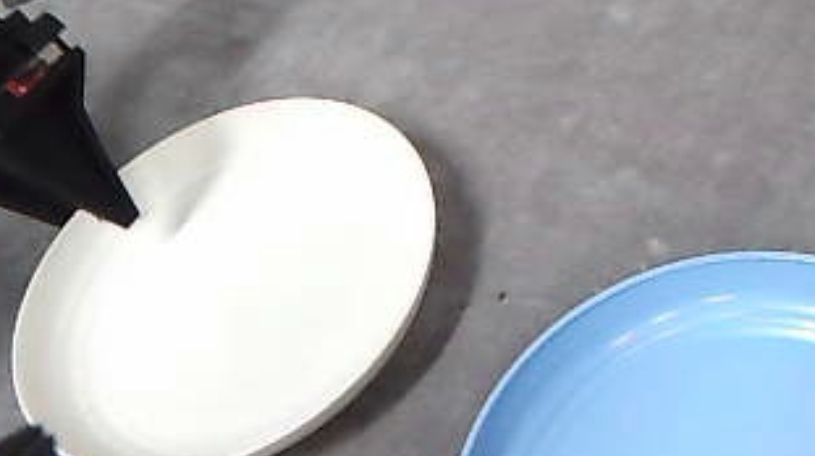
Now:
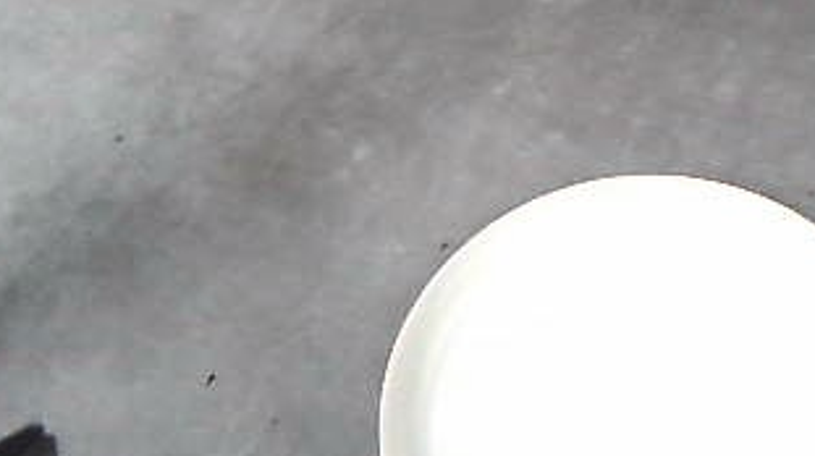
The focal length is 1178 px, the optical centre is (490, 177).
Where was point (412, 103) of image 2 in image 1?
[472, 135]
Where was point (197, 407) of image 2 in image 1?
out of view
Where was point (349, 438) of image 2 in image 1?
out of view
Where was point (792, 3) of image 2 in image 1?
out of view
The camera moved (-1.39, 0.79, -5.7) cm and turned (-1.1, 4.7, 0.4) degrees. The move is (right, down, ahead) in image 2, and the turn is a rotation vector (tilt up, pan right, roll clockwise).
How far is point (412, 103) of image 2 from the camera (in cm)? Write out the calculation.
Match in image 1: (472, 135)
Lens distortion: small
Without the rotation = (472, 135) rotated by (1.1, -4.7, -0.4) degrees = (375, 113)
Parallax in x = 375 − 412 = -37 px
Pixels from centre = 375 − 490 = -115 px
Depth = (focal length × move right − pixels from centre × move ahead) ÷ parallax = (1178 × (-1.39) − (-115) × (-5.7)) ÷ (-37) = (-1637.42 − 655.5) ÷ (-37) = -2292.92 ÷ (-37) = 62.0 cm
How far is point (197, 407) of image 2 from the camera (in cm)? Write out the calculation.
Match in image 1: out of view, so can't triangulate
Depth ≈ 52.7 cm
